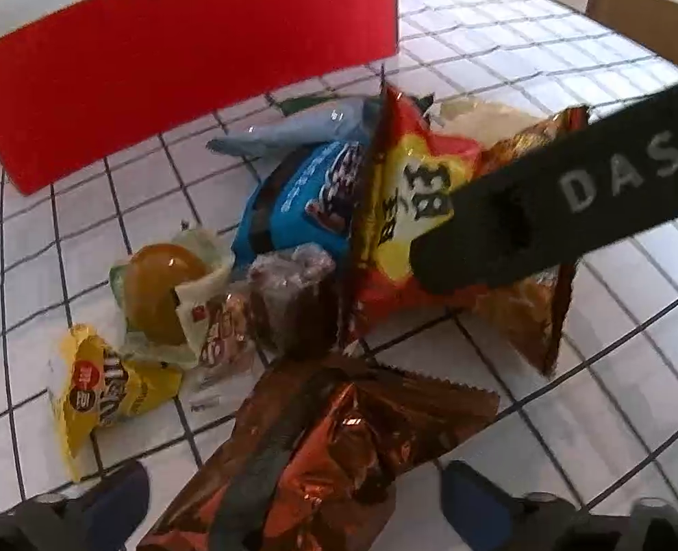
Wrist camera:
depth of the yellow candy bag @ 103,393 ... 164 millimeters.
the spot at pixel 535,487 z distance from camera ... 160 millimeters.
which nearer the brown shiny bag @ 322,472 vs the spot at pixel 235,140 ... The brown shiny bag @ 322,472.
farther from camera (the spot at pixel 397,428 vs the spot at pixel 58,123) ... The spot at pixel 58,123.
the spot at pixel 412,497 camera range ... 162 millimeters.
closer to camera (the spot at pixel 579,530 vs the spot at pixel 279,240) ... The spot at pixel 579,530.
